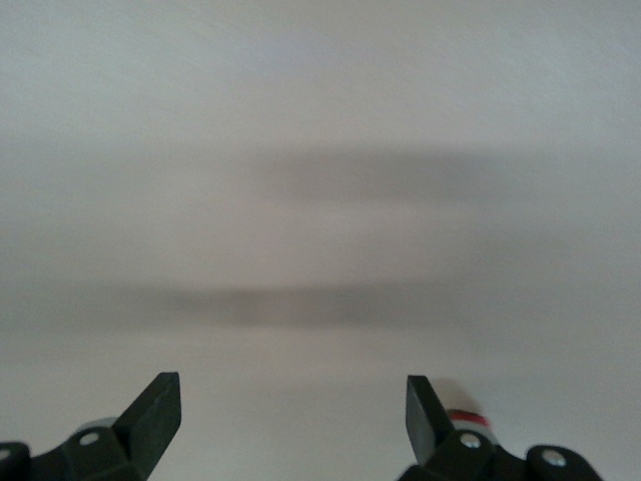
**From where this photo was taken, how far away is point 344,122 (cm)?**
About 22.8 centimetres.

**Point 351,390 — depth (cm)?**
About 29.1 centimetres.

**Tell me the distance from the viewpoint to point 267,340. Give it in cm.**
About 27.1 centimetres.

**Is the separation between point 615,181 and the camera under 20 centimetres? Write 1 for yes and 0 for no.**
0

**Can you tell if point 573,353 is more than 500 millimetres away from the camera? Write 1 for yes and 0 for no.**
0

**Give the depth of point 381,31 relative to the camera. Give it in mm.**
About 214 millimetres.

